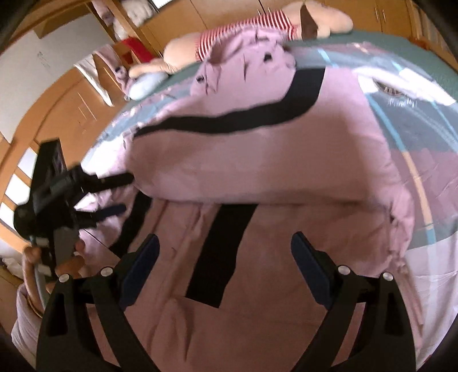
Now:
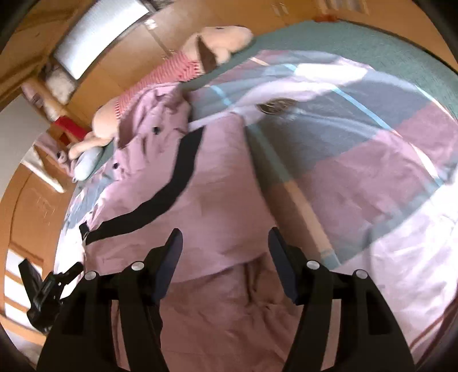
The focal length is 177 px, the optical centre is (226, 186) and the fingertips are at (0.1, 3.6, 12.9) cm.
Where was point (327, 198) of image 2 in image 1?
[434, 181]
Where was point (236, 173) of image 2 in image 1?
[364, 121]
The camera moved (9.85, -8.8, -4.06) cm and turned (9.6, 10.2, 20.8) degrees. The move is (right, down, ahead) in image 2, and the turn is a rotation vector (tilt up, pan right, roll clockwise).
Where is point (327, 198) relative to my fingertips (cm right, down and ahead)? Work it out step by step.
Same point in image 1: (434, 181)
Lens distortion: too large to triangulate
Depth ~ 18.9 cm
Right of the camera ~ 12.2 cm
Down from the camera ~ 1.4 cm
From the fingertips = (right, down, depth) - fingertips = (12.2, 1.4, 18.9) - (0.1, 3.6, 12.9) = (12.1, -2.2, 6.0) cm
If I closed now, would that point be between the fingertips? no
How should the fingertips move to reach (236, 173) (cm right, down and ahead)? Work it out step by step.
Same point in image 1: (364, 121)
Lens distortion: too large to triangulate
Depth ~ 23.3 cm
Right of the camera = (x - centre x) * depth / focal length = (236 - 226) * 23.3 / 177 = 1.3 cm
Down from the camera = (y - centre y) * depth / focal length = (173 - 186) * 23.3 / 177 = -1.7 cm
From the fingertips = (right, down, depth) - fingertips = (1.3, -1.7, 23.3) - (0.1, 3.6, 12.9) = (1.2, -5.3, 10.4) cm
If I closed now, would that point be between the fingertips? no
